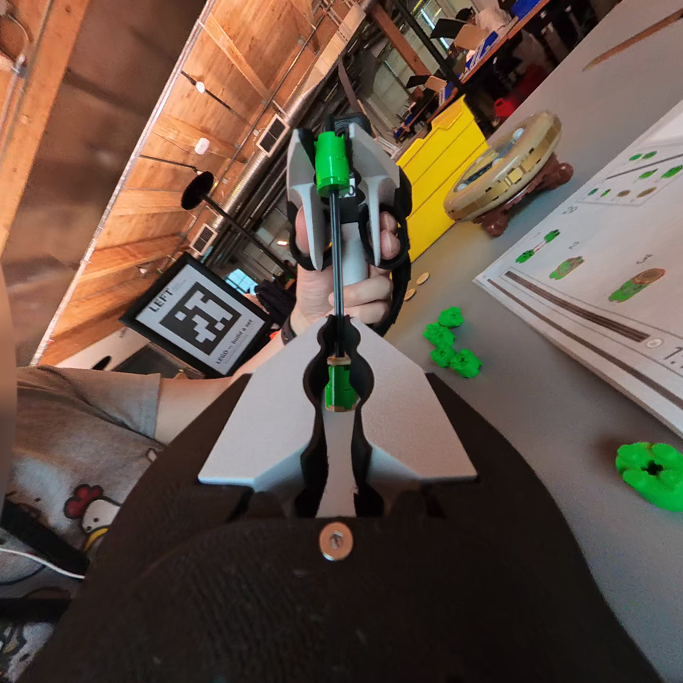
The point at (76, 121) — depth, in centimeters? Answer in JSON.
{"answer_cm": 228.3}
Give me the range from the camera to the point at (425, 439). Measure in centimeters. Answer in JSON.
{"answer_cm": 7.3}
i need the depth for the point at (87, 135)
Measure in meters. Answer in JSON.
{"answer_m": 2.331}
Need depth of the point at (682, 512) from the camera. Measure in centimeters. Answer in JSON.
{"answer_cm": 8.1}
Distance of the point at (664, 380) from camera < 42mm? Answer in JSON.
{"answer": false}
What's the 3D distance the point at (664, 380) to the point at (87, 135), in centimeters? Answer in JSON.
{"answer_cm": 354.4}
